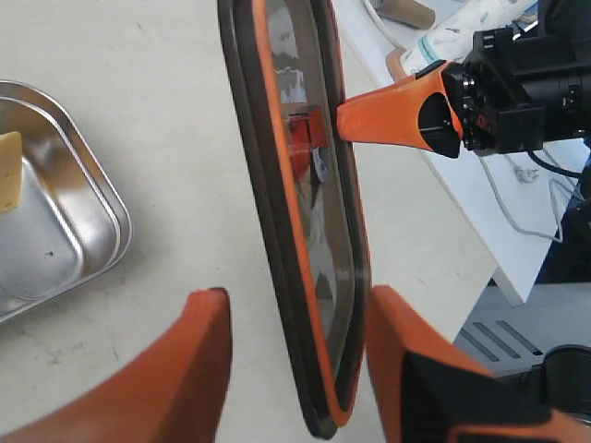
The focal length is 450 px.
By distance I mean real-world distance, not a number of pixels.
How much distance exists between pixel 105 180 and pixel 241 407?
0.210 m

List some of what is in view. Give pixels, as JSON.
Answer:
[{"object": "cheese", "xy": [10, 172]}, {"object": "cable", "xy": [503, 205]}]

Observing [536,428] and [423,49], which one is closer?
[536,428]

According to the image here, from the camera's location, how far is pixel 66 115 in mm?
329

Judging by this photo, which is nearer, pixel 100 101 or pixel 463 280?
pixel 100 101

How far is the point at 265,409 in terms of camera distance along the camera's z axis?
38.5 cm

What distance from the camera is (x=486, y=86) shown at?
0.935ft

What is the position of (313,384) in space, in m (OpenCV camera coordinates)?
(0.008, 0.072, 0.179)

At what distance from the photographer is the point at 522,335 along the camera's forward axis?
1.379 meters

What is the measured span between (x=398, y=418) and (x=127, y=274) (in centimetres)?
31.7

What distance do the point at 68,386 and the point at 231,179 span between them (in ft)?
0.830

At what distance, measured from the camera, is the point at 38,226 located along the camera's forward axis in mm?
339

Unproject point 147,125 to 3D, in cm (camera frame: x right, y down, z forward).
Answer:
(-14.7, -7.5, 45.8)

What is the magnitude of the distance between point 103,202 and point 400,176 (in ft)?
1.746

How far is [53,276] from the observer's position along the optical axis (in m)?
0.329

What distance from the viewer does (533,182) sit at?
1.179 metres

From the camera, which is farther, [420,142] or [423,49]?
[423,49]

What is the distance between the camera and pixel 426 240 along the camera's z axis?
0.705 m
